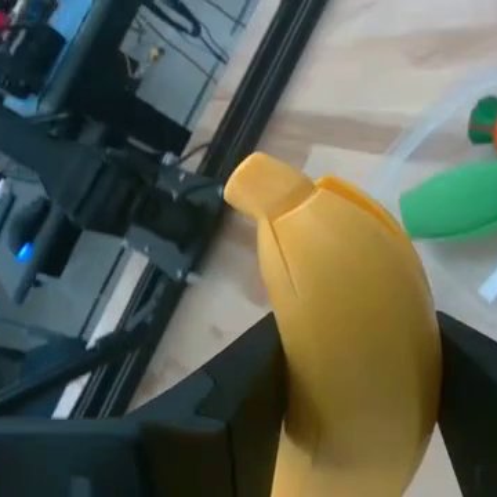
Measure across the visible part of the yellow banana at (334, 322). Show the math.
Real span ≈ 2.8 cm
Edges: (279, 331), (432, 308)
Span in the image = √((432 - 279)² + (331 - 308)²) = 155 px
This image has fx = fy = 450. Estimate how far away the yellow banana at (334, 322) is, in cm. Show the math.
Distance = focal length × real span / span in the image = 450 × 2.8 / 155 = 8.1 cm
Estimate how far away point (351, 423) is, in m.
0.082
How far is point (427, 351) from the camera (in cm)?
8.2
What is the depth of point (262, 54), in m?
0.582
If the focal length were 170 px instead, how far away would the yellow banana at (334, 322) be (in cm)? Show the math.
Distance = focal length × real span / span in the image = 170 × 2.8 / 155 = 3.1 cm
